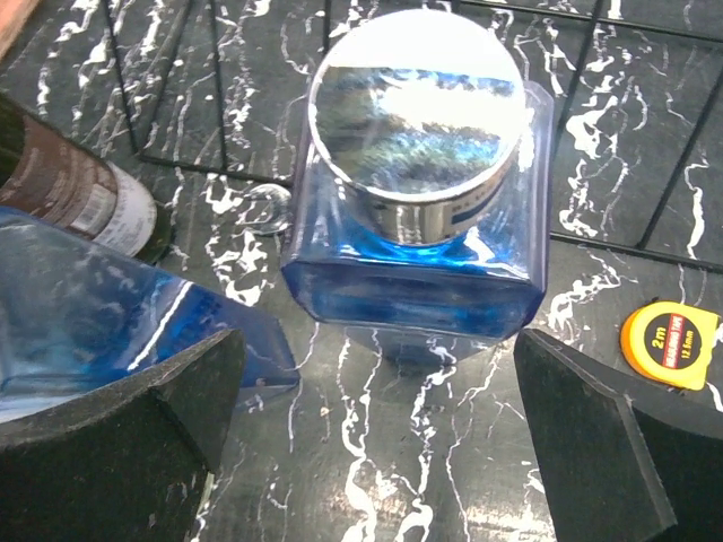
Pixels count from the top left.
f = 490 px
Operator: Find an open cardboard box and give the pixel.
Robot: No open cardboard box in this image.
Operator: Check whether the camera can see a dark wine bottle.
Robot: Yes.
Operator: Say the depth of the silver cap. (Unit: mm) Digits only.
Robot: 84
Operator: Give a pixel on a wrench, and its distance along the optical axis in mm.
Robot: Not found.
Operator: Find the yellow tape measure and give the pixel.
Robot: <670, 342>
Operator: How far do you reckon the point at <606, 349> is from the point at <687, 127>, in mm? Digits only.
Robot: 196
